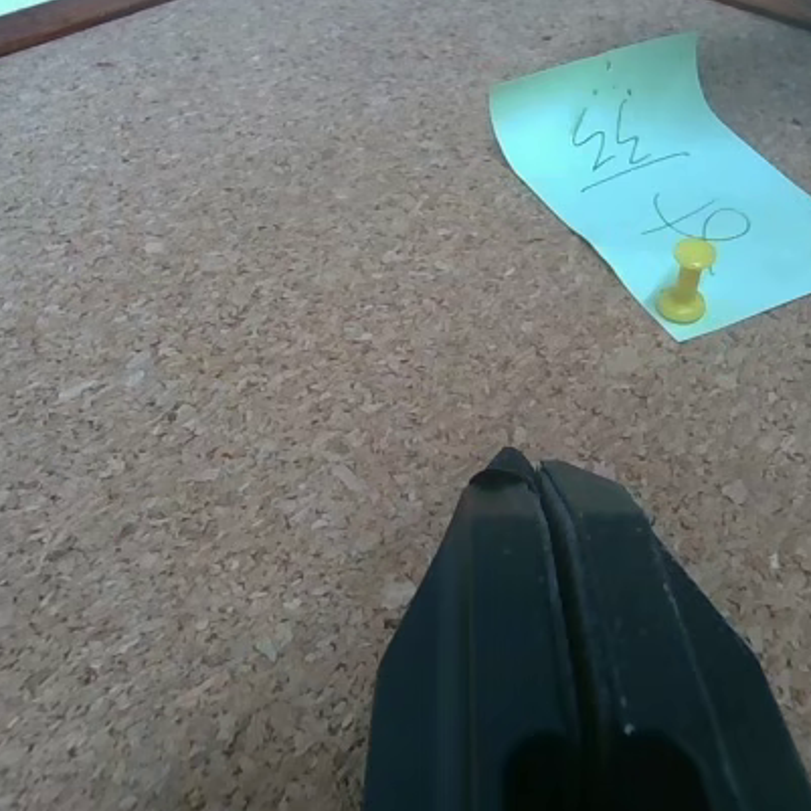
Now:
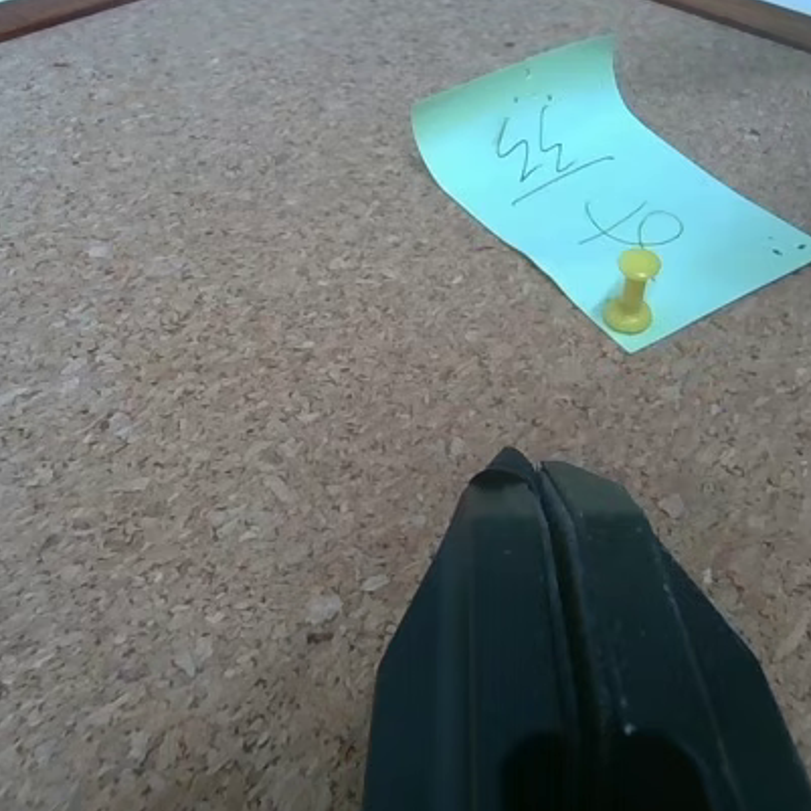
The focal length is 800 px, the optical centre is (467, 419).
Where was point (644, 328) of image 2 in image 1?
[697, 318]
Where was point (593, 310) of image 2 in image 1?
[647, 300]
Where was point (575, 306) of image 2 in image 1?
[630, 296]
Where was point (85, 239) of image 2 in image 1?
[141, 235]
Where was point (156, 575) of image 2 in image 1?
[232, 563]
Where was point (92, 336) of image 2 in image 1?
[153, 330]
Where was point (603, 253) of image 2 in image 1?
[662, 243]
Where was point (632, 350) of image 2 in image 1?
[682, 339]
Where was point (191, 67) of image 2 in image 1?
[232, 65]
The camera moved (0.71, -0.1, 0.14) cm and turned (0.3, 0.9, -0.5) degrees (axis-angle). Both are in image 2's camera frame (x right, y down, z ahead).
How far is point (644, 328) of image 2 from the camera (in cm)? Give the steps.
In image 1: (697, 318)
Lens distortion: small
With the camera's turn undone = (697, 318) rotated by (-0.3, -0.9, 0.5) degrees = (684, 325)
Parallax in x = 684 - 644 = 40 px
Pixels from centre = 684 - 467 = 217 px
Depth = (focal length * move right - pixels from centre * move ahead) / parallax = (800 * 0.71 - 217 * 0.14) / 40 = (568 - 30.38) / 40 = 537.62 / 40 = 13.4 cm
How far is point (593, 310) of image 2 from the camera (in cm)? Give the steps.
In image 1: (647, 300)
Lens distortion: small
With the camera's turn undone = (647, 300) rotated by (-0.3, -0.9, 0.5) degrees = (635, 306)
Parallax in x = 635 - 593 = 42 px
Pixels from centre = 635 - 467 = 168 px
Depth = (focal length * move right - pixels from centre * move ahead) / parallax = (800 * 0.71 - 168 * 0.14) / 42 = (568 - 23.52) / 42 = 544.48 / 42 = 13.0 cm
